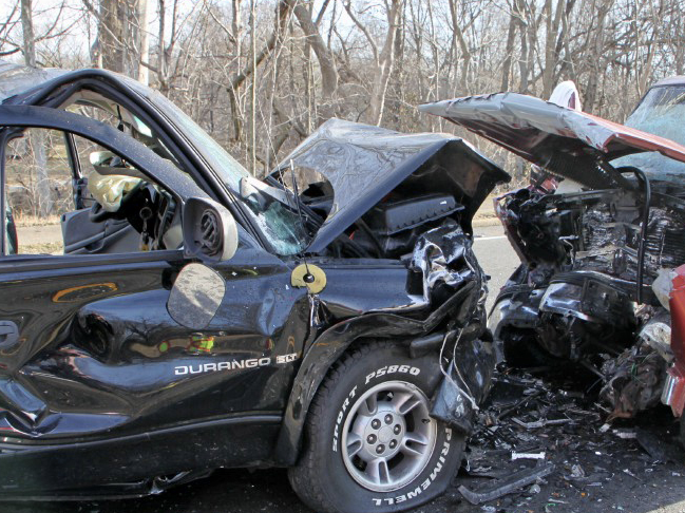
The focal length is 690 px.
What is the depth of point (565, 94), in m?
4.90
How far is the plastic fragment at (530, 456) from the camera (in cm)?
361.5
